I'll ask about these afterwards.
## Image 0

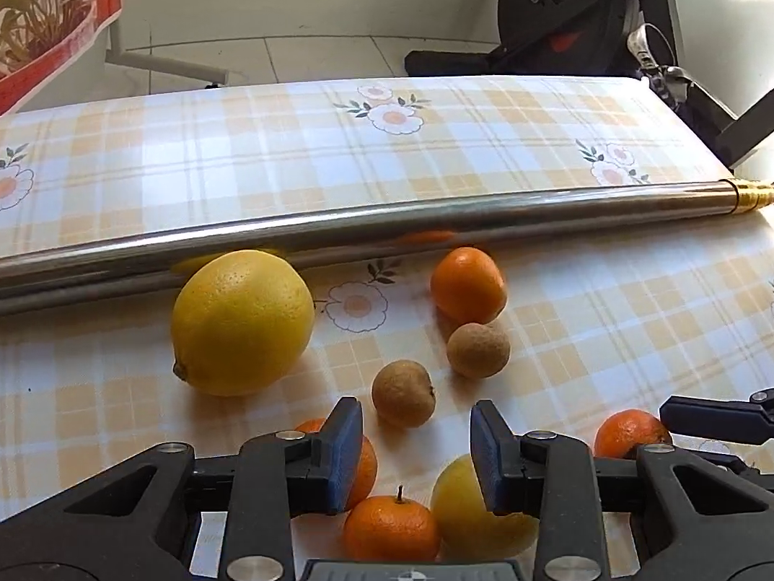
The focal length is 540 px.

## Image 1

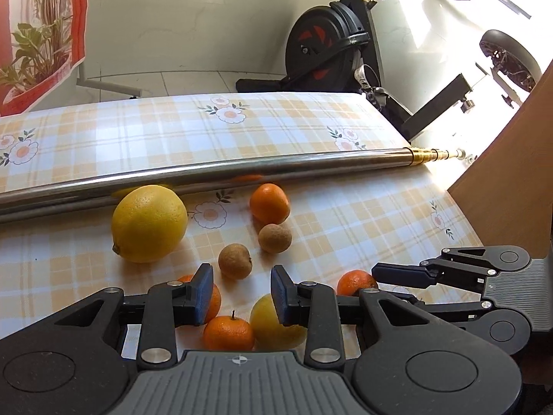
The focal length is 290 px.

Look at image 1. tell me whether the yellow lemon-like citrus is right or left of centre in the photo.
Left
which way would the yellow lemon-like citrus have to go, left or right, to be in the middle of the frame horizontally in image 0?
Right
